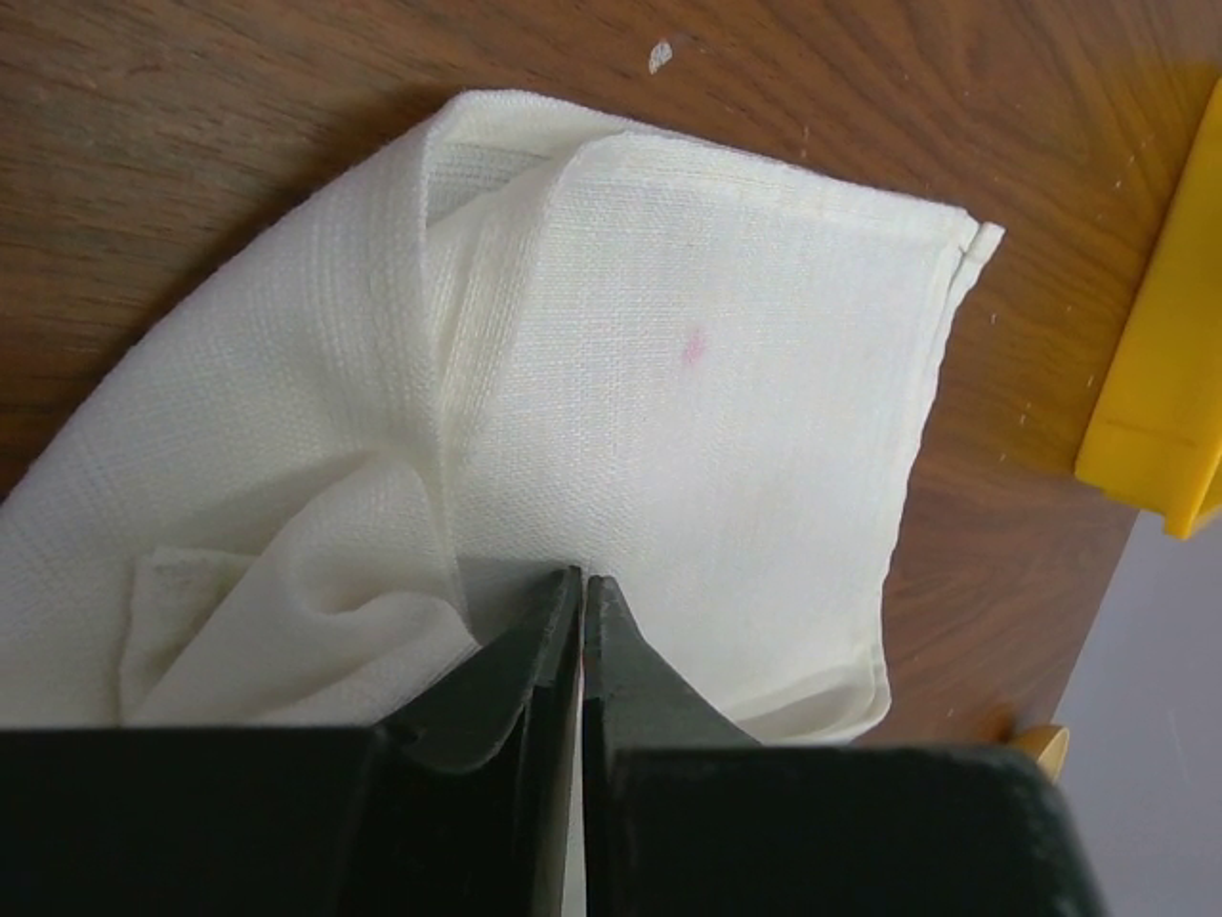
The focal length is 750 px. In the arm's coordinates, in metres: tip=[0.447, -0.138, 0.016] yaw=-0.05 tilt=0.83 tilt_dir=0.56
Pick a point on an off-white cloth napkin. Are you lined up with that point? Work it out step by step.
Off-white cloth napkin: at (562, 333)
Going straight down, the gripper lands at: (580, 586)
Gap right in the image ≈ -0.004 m
Gap up in the image ≈ 0.051 m
Image right, in the arm's axes = (cos(yaw), sin(yaw)) = (cos(-0.05), sin(-0.05)) = (0.999, -0.050)
Image up, in the arm's axes = (-sin(yaw), cos(yaw)) = (0.050, 0.999)
Move = gap right × image right + gap up × image up = -0.004 × (0.999, -0.050) + 0.051 × (0.050, 0.999) = (-0.001, 0.051) m
Goal = tip + move = (0.447, -0.138) + (-0.001, 0.051) = (0.446, -0.087) m
Length of the move = √((-0.001)² + 0.051²) = 0.051 m
Lined up (within 0.02 m)? 0.051 ≥ 0.02, so no
